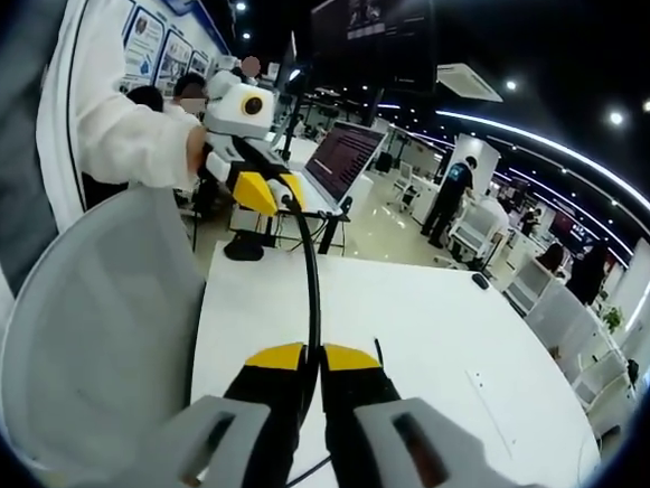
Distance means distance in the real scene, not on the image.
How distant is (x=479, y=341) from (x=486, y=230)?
218.4cm

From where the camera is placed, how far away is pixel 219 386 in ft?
0.914

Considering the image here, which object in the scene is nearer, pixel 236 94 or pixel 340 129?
pixel 236 94

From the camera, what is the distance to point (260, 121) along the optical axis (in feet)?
0.796

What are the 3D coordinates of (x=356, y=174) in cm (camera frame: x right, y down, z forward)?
(8.1, -17.9, 58.4)

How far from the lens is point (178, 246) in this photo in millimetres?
379

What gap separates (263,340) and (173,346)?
159mm

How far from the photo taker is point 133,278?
0.799 feet

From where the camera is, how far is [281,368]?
8.1 centimetres

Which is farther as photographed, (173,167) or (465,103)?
(465,103)

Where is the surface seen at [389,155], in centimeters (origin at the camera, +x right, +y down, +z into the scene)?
(161.8, -219.0, 539.6)

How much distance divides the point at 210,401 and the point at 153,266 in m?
0.333

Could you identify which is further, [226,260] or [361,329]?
[226,260]

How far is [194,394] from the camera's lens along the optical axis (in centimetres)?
24.8

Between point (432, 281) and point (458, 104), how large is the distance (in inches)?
188.43

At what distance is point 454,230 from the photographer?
2.593 meters

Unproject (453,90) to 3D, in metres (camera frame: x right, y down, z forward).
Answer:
(2.060, -2.403, 2.722)

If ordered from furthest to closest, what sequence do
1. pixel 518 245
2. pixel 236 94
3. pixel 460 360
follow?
pixel 518 245 > pixel 460 360 > pixel 236 94

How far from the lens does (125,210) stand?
0.242 metres

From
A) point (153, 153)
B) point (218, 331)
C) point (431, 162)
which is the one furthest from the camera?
point (431, 162)

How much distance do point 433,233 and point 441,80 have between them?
2424mm

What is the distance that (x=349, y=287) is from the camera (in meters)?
0.607

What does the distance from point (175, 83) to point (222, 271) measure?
3.090 meters
